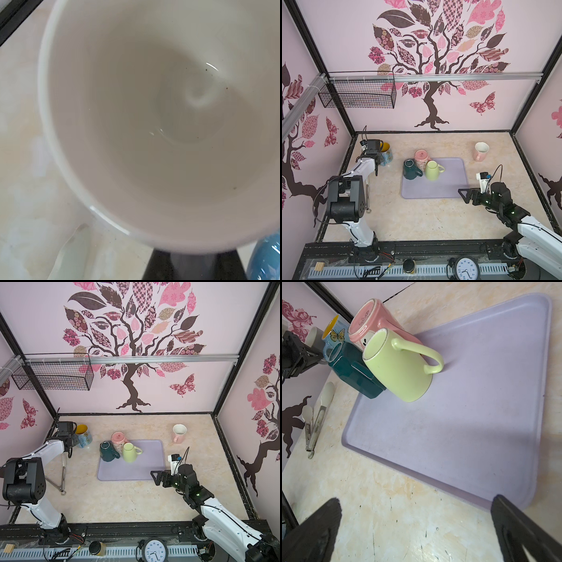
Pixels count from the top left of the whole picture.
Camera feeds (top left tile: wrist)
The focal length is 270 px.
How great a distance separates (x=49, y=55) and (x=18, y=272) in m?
0.162

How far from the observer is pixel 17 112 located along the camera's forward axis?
0.682ft

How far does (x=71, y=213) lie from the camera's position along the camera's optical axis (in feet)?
0.637

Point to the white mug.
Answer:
[195, 85]

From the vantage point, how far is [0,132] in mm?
208

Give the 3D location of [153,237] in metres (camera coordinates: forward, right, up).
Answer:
(0.065, 0.004, -0.020)

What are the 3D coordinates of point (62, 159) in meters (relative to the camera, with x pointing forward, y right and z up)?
(0.069, -0.018, -0.004)

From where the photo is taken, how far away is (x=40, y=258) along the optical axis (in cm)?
19.3

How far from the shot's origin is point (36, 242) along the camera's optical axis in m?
0.194

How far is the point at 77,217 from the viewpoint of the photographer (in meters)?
0.193

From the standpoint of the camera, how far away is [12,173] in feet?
0.665

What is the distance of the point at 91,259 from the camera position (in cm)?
18.9
